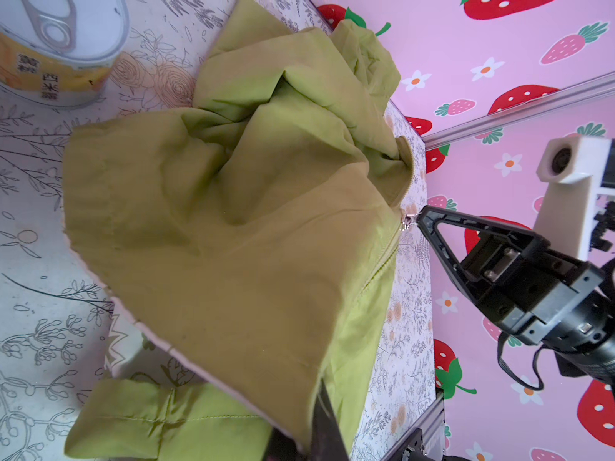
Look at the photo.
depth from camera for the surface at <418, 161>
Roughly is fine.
77 centimetres

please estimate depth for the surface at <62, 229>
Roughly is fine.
18 centimetres

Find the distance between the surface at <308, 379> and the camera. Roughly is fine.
8 centimetres

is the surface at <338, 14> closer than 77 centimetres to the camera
yes

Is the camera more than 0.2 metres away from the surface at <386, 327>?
yes

